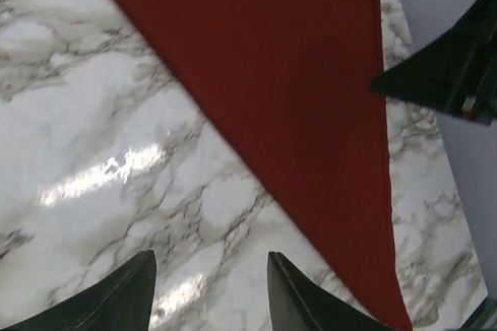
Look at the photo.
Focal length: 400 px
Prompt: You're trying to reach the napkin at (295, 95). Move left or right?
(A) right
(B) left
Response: A

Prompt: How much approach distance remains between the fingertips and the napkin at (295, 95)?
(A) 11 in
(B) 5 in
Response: A

